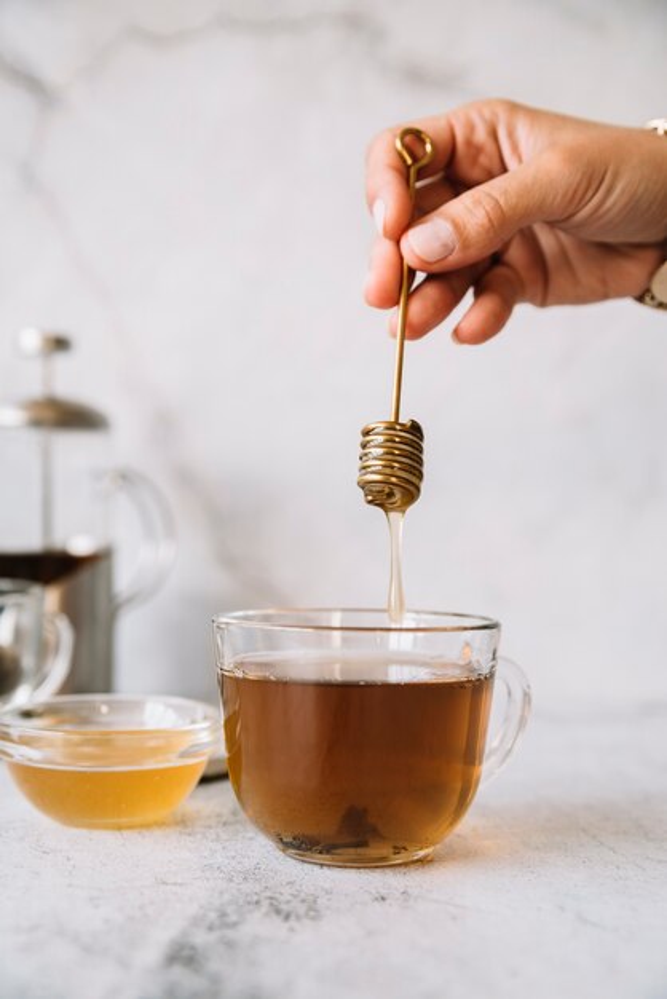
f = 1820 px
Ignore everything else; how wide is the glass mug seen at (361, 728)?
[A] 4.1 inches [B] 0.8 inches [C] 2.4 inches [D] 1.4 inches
A
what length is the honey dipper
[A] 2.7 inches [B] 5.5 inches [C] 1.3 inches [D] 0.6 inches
B
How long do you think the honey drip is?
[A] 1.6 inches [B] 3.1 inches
A
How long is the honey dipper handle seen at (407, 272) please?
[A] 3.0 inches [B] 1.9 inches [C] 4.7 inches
C
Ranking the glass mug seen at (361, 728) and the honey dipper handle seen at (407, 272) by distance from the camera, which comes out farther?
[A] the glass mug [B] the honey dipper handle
B
